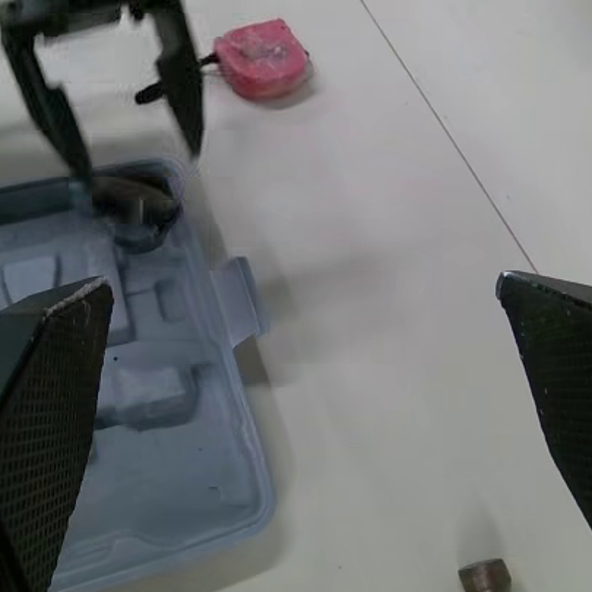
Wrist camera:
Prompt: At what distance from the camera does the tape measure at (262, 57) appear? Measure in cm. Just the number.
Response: 38.2

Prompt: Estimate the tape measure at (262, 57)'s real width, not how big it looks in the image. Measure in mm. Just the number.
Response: 58

